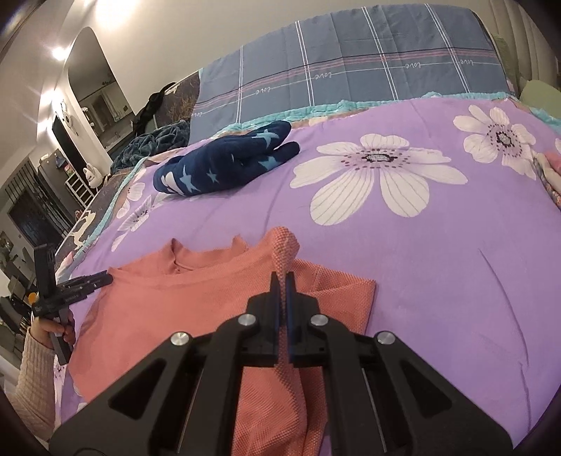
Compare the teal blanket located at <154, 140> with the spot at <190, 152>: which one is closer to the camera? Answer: spot at <190, 152>
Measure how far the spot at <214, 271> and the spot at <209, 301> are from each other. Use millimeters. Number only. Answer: 31
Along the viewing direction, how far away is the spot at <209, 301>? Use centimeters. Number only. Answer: 17.8
